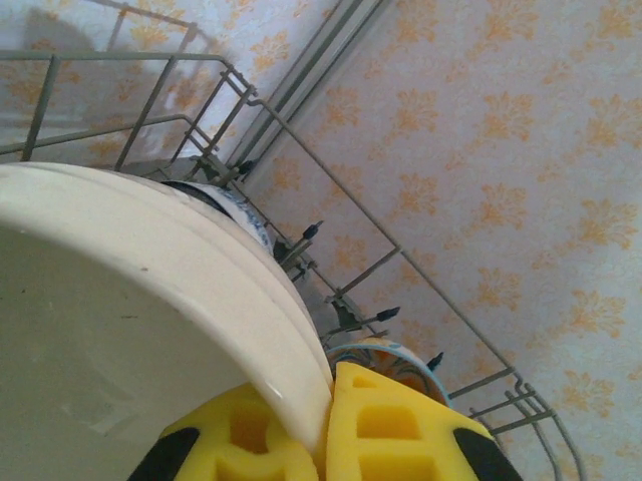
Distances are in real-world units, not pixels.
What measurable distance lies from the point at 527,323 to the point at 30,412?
452mm

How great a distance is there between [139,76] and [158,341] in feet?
1.03

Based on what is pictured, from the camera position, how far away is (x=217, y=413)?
6.8 cm

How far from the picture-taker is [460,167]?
0.43 meters

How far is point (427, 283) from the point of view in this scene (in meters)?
0.48

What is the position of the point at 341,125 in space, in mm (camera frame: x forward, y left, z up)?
(491, -21, 140)

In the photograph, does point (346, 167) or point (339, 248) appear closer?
point (346, 167)

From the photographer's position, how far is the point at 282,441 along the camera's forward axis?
0.197 ft

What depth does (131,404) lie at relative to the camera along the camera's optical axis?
4.55 inches

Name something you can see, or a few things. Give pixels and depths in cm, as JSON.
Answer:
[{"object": "white bowl", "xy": [151, 332], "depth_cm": 10.6}]

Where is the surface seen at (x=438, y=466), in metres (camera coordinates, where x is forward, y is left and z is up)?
(0.055, -0.016, -0.033)

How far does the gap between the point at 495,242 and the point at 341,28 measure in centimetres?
29.2

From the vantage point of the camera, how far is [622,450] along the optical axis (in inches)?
16.41

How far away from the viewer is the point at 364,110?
0.47 metres

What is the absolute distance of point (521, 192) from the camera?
16.06 inches

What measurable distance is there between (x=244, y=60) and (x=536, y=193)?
0.34 m

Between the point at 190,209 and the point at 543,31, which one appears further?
the point at 543,31

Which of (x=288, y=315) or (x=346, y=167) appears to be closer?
(x=288, y=315)
